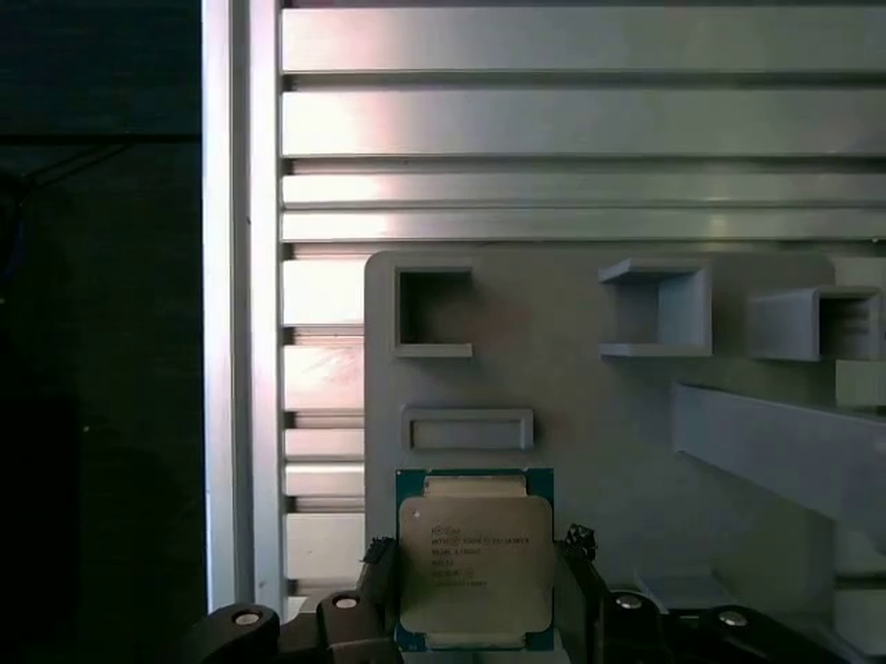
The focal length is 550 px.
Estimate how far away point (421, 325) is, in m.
0.25
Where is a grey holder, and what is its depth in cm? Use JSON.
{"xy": [825, 321], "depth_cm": 23.5}
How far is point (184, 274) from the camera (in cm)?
109.7
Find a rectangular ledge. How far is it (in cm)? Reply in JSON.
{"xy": [481, 429], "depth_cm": 24.0}
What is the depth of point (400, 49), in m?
0.26
